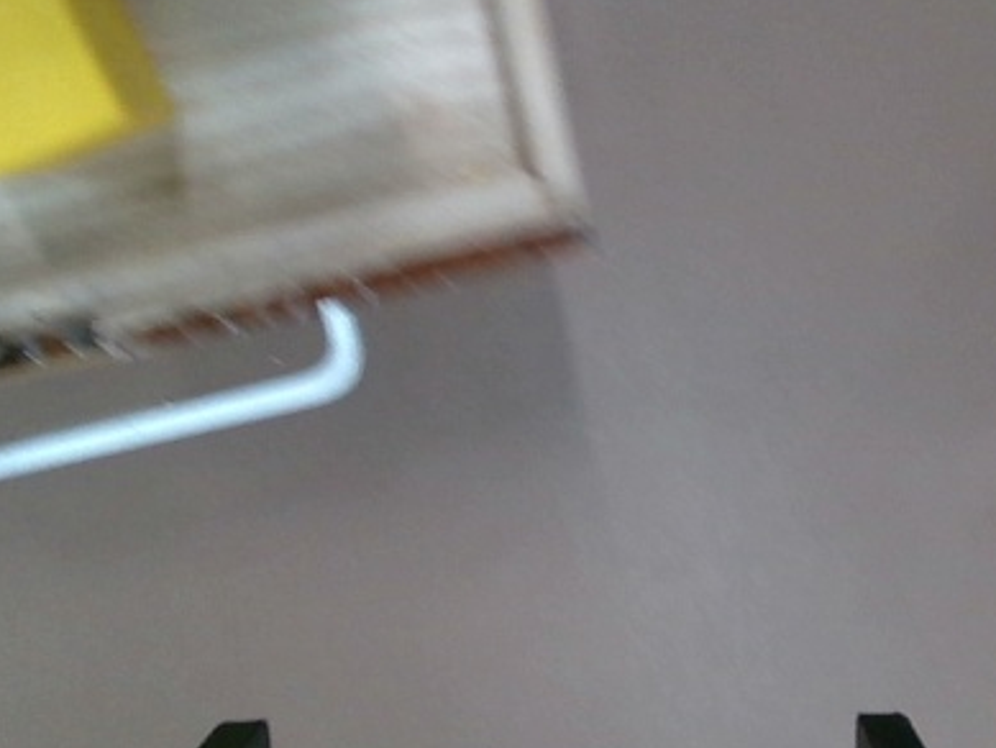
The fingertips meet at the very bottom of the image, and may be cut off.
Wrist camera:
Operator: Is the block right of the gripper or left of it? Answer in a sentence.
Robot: To bring the tool in line with the block, nudge it left.
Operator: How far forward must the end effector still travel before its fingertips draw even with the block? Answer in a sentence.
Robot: In the gripper's forward direction, the gap from the tips to the block measures 126 mm.
